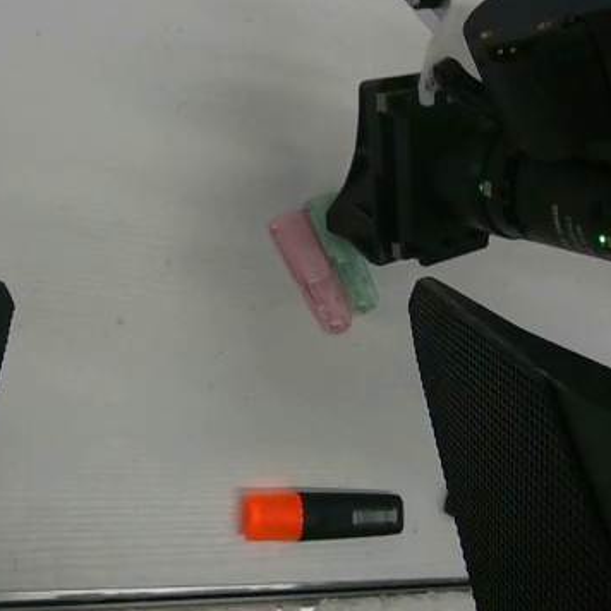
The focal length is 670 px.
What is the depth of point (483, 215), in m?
0.308
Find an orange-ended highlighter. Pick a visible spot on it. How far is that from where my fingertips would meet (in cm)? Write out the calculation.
Where the fingertips would meet: pixel (202, 330), depth ≈ 14.8 cm
Orange-ended highlighter: pixel (275, 515), depth ≈ 38.6 cm
Forward = object depth - fingertip depth = 38.6 - 14.8 = 23.8 cm
Right of the fingertips ≈ 2.9 cm
Down from the fingertips ≈ 14.7 cm
Straight-line distance = sqrt(forward^2 + right^2 + down^2) = sqrt(23.8^2 + 2.9^2 + 14.7^2) = 28.1 cm
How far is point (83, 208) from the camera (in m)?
0.406
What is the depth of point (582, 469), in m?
0.073
